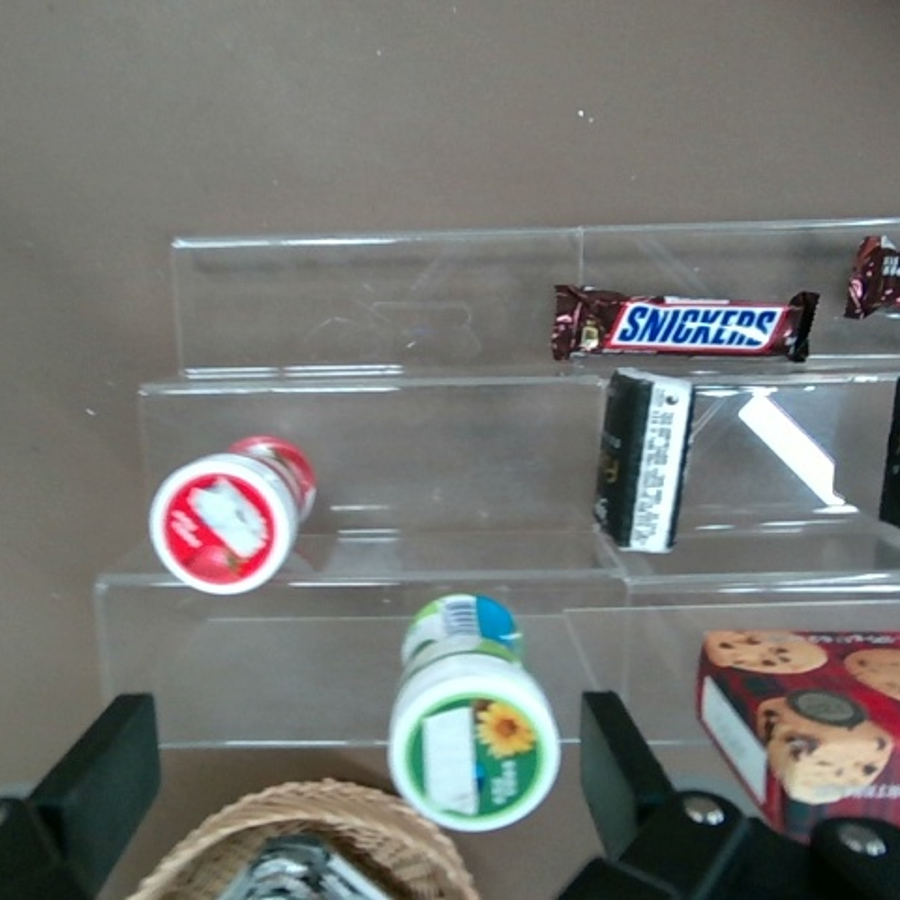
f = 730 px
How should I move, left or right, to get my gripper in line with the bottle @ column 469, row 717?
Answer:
Right, I think.
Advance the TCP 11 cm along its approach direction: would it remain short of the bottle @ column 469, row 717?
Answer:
No.
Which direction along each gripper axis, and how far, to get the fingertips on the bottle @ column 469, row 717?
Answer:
Go 2.6 cm right, 4.1 cm down and 7.0 cm forward.
